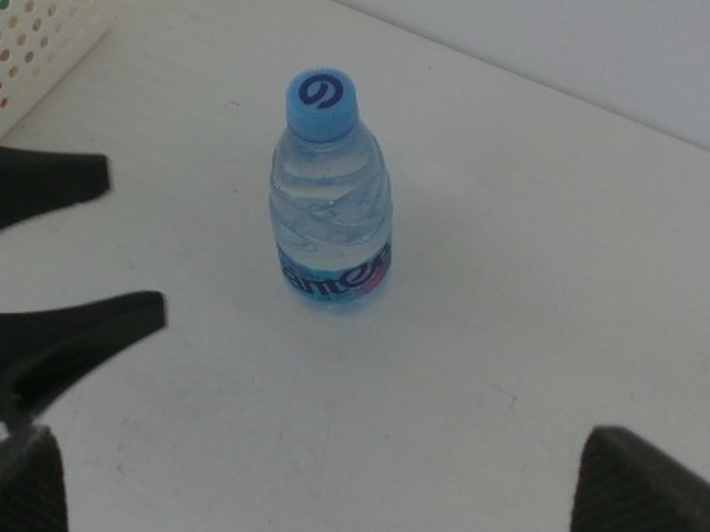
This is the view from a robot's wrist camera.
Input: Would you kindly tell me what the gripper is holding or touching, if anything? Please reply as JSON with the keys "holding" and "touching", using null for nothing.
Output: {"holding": null, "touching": null}
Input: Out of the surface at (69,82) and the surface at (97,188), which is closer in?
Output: The surface at (97,188).
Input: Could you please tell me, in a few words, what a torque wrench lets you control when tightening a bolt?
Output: The amount of torque applied
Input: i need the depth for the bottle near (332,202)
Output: 40.9 cm.
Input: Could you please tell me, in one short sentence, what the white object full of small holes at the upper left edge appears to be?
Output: It appears to be part of a white plastic basket.
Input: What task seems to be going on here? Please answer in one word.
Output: Grasping
